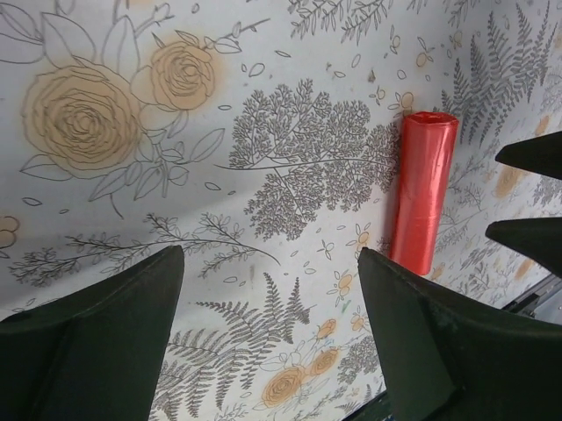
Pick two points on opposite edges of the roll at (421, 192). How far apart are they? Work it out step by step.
Physical size ≈ 3.0 cm
Edges: (398, 188), (444, 196)
Size in pixels = √((444 - 398)² + (196 - 188)²) = 47 px
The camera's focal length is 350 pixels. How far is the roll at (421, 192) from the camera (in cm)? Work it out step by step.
Distance = focal length × physical size / size in pixels = 350 × 3.0 / 47 = 22.3 cm
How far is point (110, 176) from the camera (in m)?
0.139
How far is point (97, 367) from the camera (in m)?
0.078
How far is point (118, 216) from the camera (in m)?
0.147
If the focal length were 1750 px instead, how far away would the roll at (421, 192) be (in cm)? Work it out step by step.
Distance = focal length × physical size / size in pixels = 1750 × 3.0 / 47 = 111.7 cm
